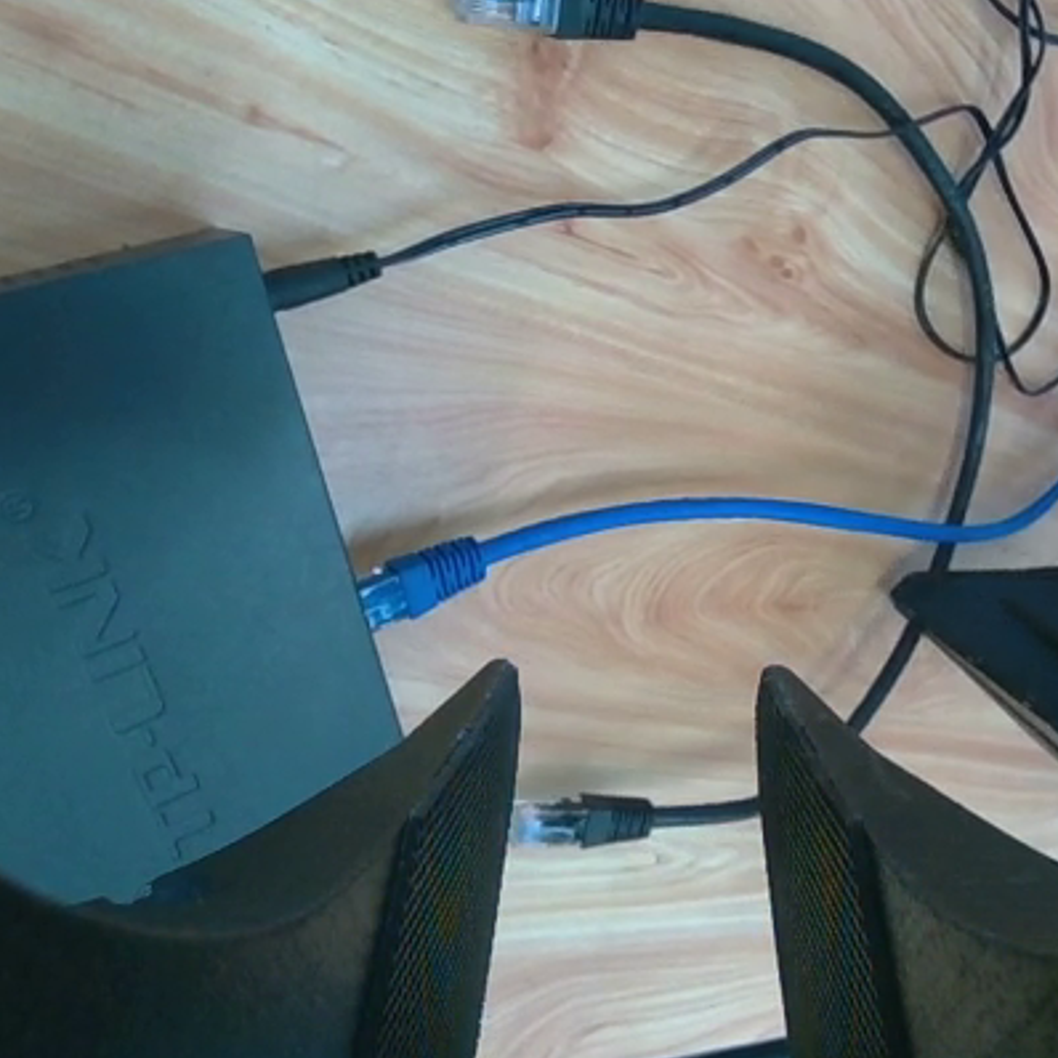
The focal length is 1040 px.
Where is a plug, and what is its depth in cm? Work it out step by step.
Position in the image: (413, 583)
Edges: (362, 602), (483, 562)
Apparent size = √((483 − 362)² + (602 − 562)²) = 127 px
Physical size ≈ 3.0 cm
Depth = focal length × physical size / apparent size = 1040 × 3.0 / 127 = 24.6 cm
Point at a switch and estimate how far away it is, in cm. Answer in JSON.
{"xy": [14, 615], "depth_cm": 18.5}
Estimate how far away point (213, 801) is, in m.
0.218
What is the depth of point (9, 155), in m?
0.187
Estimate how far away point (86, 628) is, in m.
0.193
